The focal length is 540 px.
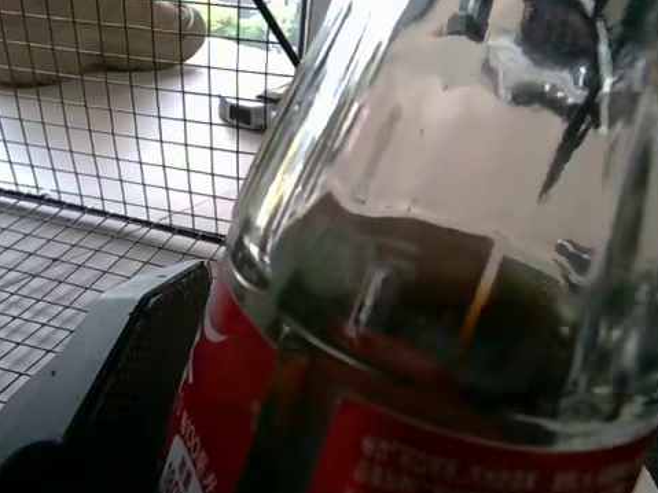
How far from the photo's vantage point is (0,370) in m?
0.184

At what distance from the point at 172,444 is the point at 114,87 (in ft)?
1.604

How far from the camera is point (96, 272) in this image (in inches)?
9.51

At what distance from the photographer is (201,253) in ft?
0.868

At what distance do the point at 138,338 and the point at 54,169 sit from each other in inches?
11.05

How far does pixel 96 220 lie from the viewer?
282 millimetres

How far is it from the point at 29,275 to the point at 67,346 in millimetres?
194

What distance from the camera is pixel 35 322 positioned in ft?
0.681

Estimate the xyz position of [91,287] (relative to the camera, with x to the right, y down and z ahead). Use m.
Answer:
(-0.100, 0.017, 0.232)

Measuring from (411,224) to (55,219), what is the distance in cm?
27.3

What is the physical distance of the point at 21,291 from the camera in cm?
22.4

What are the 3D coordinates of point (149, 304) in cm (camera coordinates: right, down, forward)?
(-2.4, 0.8, 7.4)

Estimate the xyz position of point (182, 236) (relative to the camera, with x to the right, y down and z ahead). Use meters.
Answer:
(-0.074, -0.005, 0.276)

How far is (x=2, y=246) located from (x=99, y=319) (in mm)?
216

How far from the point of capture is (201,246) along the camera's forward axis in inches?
10.62

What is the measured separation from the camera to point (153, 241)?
0.270m

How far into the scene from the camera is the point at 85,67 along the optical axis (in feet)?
1.682

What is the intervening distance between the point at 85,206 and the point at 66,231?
2.1 centimetres
